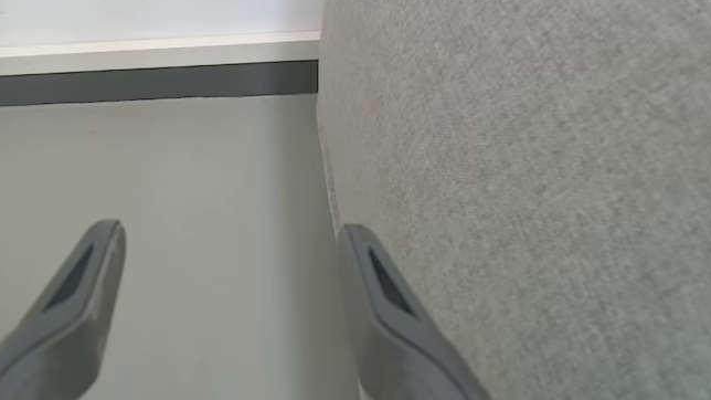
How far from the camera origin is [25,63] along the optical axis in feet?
1.53

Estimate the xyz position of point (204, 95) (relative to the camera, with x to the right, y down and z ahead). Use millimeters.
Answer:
(-156, -109, 540)

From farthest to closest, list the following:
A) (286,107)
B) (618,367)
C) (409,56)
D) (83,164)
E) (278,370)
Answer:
(286,107) > (83,164) > (278,370) > (409,56) > (618,367)

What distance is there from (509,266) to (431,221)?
0.113ft

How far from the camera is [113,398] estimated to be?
1.108 ft

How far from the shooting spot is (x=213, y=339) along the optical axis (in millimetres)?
381

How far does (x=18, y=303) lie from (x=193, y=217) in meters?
0.16

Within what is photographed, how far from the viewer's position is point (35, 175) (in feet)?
1.44

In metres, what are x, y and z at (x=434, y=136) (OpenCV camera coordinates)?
(0.021, -0.018, 0.161)

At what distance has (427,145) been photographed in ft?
0.54

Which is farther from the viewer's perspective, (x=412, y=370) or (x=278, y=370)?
(x=278, y=370)

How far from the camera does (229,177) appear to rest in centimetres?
47.9

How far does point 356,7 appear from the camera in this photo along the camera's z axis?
23.7 cm

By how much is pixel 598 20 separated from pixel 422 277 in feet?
0.25

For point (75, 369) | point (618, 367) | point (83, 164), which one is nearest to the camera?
point (75, 369)

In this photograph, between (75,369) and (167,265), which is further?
(167,265)

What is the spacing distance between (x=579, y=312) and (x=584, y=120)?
0.04m

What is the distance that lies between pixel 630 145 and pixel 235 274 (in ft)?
1.14

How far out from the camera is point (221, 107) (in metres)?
0.54

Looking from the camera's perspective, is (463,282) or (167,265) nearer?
(463,282)

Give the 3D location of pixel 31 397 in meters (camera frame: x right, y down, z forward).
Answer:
(-0.041, 0.026, 0.062)

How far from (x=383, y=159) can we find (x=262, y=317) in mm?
246

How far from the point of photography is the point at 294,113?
54.4 centimetres
